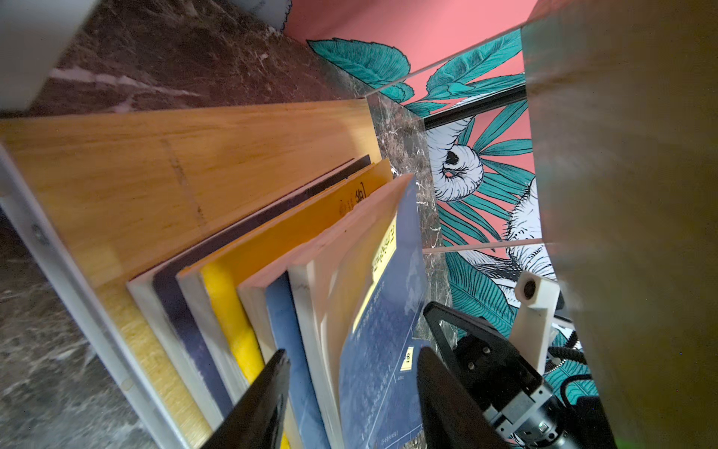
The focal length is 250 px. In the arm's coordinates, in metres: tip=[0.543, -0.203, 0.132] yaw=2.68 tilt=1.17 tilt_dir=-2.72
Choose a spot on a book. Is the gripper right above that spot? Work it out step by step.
Book: at (215, 390)
Where the gripper would land: (304, 357)
Error right in the picture ≈ -0.014 m
Error up in the picture ≈ -0.014 m
Picture right, in the arm's axes = (cos(yaw), sin(yaw)) = (cos(2.68), sin(2.68)) = (-0.895, 0.445)
Picture up, in the arm's axes = (-sin(yaw), cos(yaw)) = (-0.445, -0.895)
Move = error right · picture right + error up · picture up = -0.014 · (-0.895, 0.445) + (-0.014) · (-0.445, -0.895) = (0.019, 0.006) m
New position = tip + move = (0.543, -0.203) + (0.019, 0.006) = (0.562, -0.197) m
Distance to move = √(0.019² + 0.006²) = 0.01992 m
Lined up (within 0.02 m)? 0.01992 < 0.02, so yes
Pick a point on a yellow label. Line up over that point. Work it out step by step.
Yellow label: at (385, 251)
Where the gripper would land: (304, 357)
Error right in the picture ≈ 0.070 m
Error up in the picture ≈ 0.053 m
Picture right, in the arm's axes = (cos(yaw), sin(yaw)) = (cos(2.68), sin(2.68)) = (-0.895, 0.445)
Picture up, in the arm's axes = (-sin(yaw), cos(yaw)) = (-0.445, -0.895)
Move = error right · picture right + error up · picture up = 0.070 · (-0.895, 0.445) + 0.053 · (-0.445, -0.895) = (-0.086, -0.016) m
New position = tip + move = (0.543, -0.203) + (-0.086, -0.016) = (0.457, -0.219) m
Distance to move = √((-0.086)² + (-0.016)²) = 0.087 m
Lined up to begin with (within 0.02 m)? 0.087 ≥ 0.02, so no
